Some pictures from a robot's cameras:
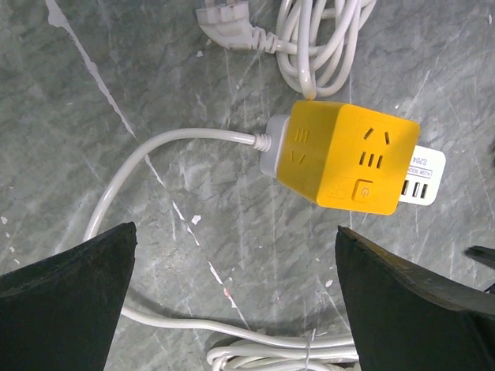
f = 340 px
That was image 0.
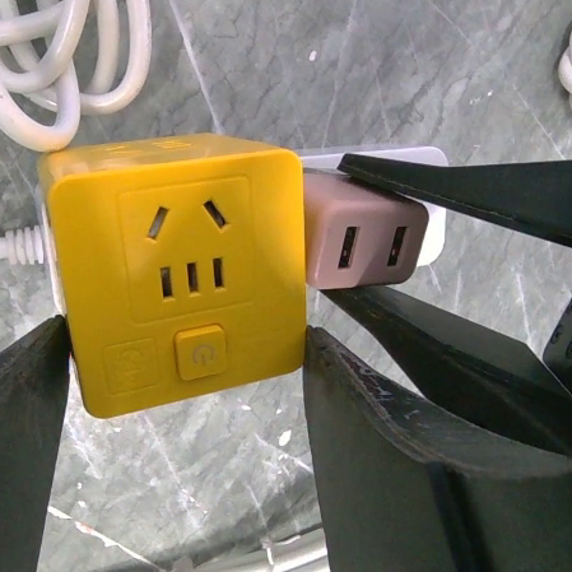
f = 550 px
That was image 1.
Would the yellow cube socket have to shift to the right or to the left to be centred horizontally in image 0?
left
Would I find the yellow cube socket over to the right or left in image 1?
left
